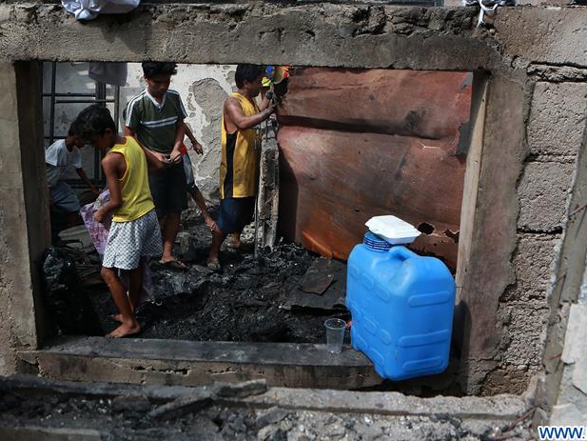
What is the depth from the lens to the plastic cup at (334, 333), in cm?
374.0
